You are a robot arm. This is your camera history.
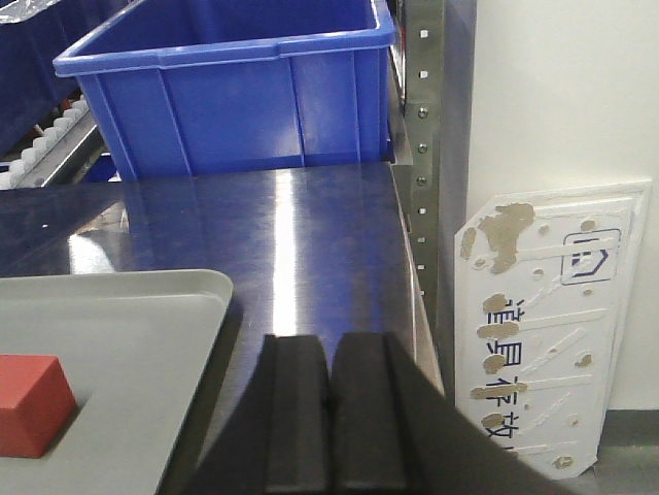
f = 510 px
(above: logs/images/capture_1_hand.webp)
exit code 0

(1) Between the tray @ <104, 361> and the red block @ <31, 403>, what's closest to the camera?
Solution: red block
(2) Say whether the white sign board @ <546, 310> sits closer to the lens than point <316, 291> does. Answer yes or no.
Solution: no
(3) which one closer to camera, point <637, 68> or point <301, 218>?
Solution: point <301, 218>
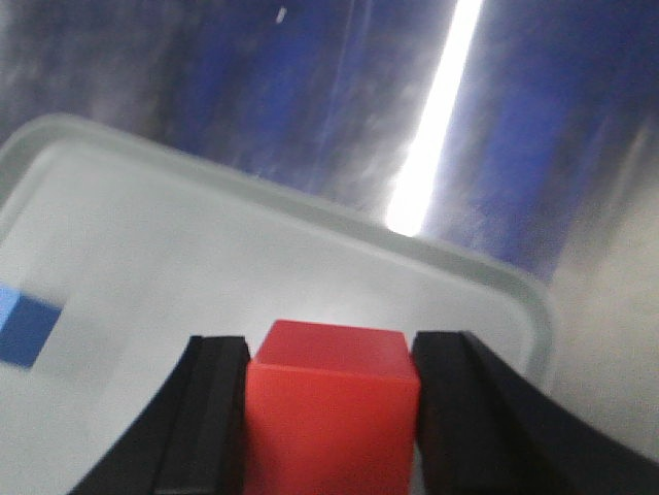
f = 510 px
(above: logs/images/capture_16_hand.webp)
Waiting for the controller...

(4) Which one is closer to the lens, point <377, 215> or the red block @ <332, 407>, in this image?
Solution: red block @ <332, 407>
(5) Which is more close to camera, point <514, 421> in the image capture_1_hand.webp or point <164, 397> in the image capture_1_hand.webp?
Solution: point <164, 397> in the image capture_1_hand.webp
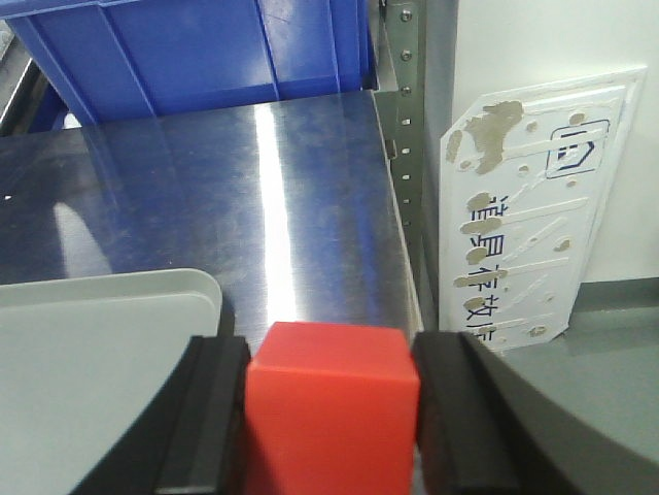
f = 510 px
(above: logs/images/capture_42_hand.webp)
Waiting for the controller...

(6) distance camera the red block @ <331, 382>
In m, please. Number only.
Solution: 0.097
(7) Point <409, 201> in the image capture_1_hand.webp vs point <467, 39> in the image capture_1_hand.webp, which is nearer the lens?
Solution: point <409, 201> in the image capture_1_hand.webp
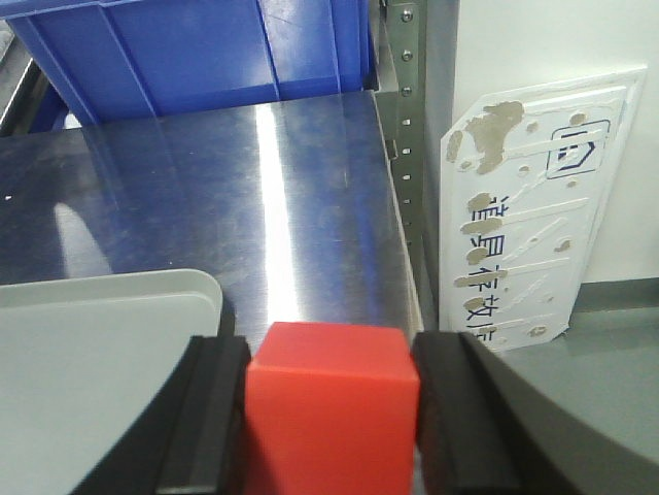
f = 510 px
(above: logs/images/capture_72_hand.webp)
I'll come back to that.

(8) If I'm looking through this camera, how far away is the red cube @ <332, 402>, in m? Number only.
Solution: 0.098
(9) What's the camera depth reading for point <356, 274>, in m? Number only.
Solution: 0.358
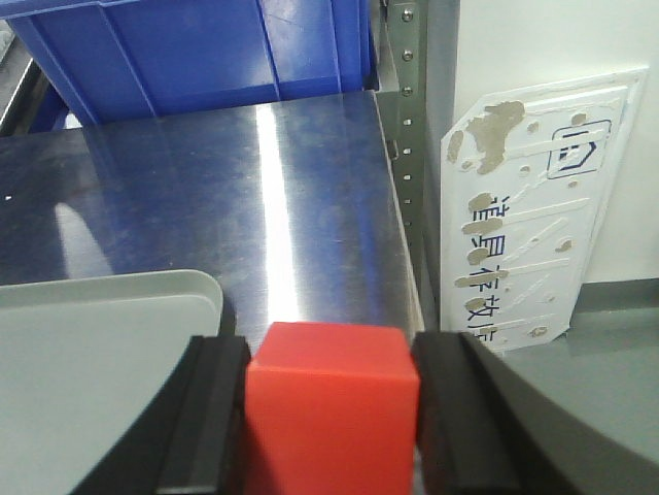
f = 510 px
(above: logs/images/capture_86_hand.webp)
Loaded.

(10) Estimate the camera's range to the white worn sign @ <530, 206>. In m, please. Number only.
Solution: 0.898
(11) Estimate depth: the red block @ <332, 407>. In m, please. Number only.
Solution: 0.097
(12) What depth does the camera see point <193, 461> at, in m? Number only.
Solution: 0.078
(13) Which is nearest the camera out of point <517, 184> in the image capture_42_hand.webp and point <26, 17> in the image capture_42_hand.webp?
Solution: point <26, 17> in the image capture_42_hand.webp
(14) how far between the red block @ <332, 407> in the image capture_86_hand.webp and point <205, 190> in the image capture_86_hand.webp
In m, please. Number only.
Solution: 0.371
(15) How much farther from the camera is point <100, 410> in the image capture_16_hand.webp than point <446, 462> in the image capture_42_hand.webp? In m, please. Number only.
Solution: 0.197
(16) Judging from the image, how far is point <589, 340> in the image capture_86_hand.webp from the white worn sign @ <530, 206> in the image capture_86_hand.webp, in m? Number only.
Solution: 0.458
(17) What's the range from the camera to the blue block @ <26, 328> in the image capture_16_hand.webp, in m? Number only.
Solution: 0.286
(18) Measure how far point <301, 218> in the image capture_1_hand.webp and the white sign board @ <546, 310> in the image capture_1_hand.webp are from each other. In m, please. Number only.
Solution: 0.594
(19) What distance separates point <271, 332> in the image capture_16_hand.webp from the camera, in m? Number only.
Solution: 0.118
